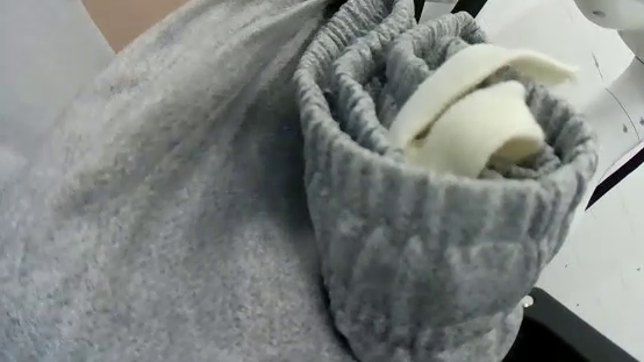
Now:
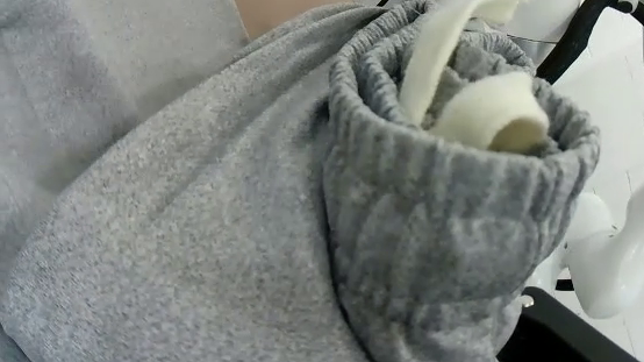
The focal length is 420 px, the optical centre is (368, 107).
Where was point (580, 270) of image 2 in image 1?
hidden
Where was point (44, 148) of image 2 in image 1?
out of view
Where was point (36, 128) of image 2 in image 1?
out of view
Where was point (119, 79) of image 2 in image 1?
out of view
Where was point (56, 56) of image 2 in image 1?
out of view
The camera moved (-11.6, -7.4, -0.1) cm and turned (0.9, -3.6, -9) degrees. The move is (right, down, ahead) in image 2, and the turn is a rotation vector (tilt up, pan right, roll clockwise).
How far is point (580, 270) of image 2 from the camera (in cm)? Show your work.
Match in image 1: hidden, so can't triangulate
Depth ~ 57.5 cm
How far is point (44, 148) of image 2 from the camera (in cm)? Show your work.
Match in image 1: out of view, so can't triangulate
Depth ~ 13.6 cm
